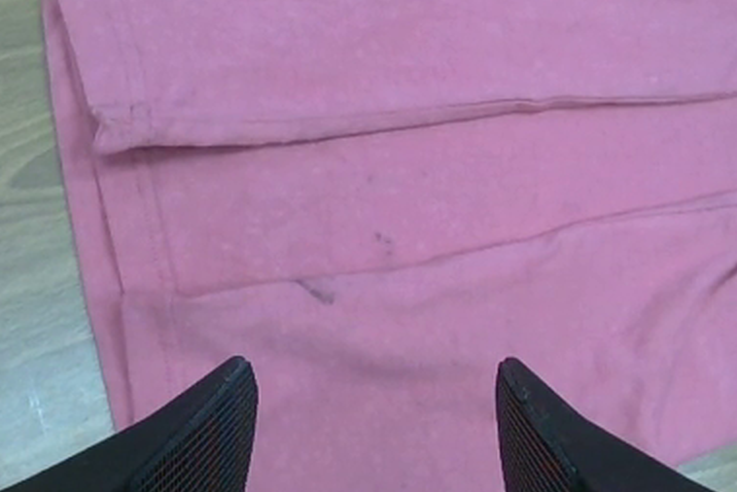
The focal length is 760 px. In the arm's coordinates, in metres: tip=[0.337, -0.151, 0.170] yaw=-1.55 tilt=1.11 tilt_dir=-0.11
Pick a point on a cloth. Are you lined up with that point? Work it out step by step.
Cloth: pixel (673, 148)
Going straight down, the gripper lands at: (286, 410)
Offset right in the picture ≈ 0.179 m
Offset up in the picture ≈ 0.123 m
Picture right, in the arm's axes = (cos(yaw), sin(yaw)) = (cos(-1.55), sin(-1.55)) = (0.021, -1.000)
Picture up, in the arm's axes = (-sin(yaw), cos(yaw)) = (1.000, 0.021)
Move = offset right · picture right + offset up · picture up = 0.179 · (0.021, -1.000) + 0.123 · (1.000, 0.021) = (0.127, -0.176) m
New position = tip + move = (0.337, -0.151) + (0.127, -0.176) = (0.464, -0.327) m
Distance to move = √(0.127² + (-0.176)²) = 0.217 m
Lined up (within 0.02 m)? 0.217 ≥ 0.02, so no
